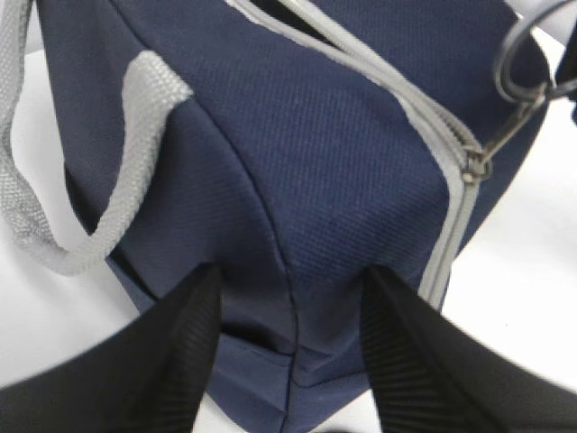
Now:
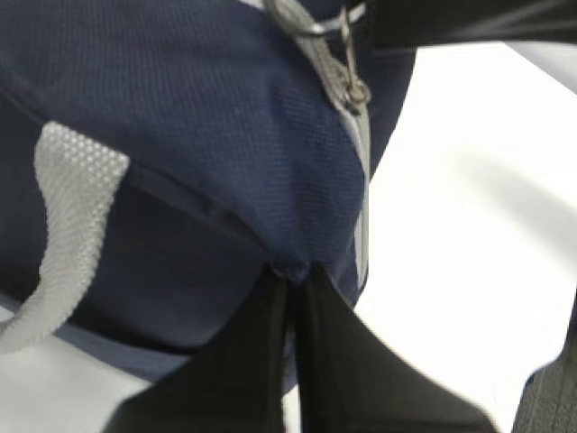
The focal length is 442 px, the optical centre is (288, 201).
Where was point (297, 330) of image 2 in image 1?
on the gripper
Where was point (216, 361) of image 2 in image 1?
on the gripper
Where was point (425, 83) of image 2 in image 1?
[553, 137]
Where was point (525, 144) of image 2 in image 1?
out of view
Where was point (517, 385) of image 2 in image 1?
out of view
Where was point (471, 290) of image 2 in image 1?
out of view
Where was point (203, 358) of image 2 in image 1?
on the gripper
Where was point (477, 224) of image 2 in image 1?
out of view
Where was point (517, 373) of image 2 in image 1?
out of view
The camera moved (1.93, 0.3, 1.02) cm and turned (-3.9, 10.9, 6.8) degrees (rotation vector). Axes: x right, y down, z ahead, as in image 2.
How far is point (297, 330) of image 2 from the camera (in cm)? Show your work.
In image 1: it moves with the camera, so can't triangulate
Depth ~ 10.7 cm
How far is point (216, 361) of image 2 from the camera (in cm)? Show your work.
In image 1: it moves with the camera, so can't triangulate
Depth ~ 7.1 cm
